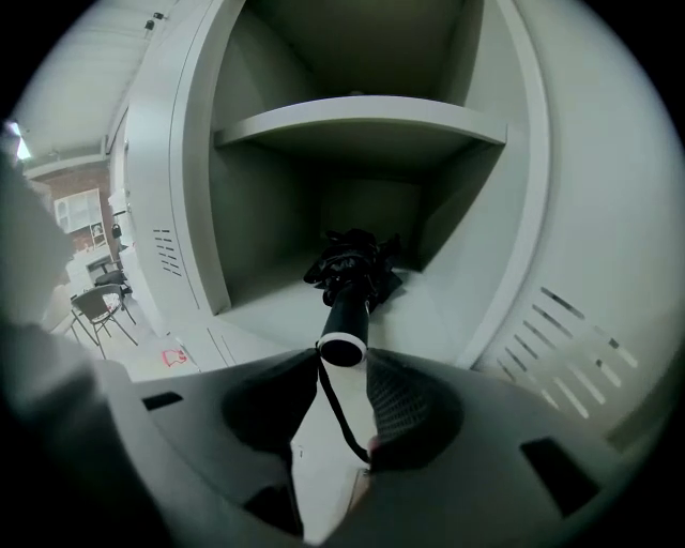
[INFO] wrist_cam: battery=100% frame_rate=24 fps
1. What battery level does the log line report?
The log line reports a battery level of 100%.
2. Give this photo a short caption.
Gripper at a folded umbrella in a locker
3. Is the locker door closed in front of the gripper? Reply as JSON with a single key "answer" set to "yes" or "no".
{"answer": "no"}
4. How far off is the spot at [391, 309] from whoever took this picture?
206 mm
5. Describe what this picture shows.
A gripper is reaching toward a black folded umbrella with a wrist strap inside an open pale locker, with a chair and part of a room visible off to the left.
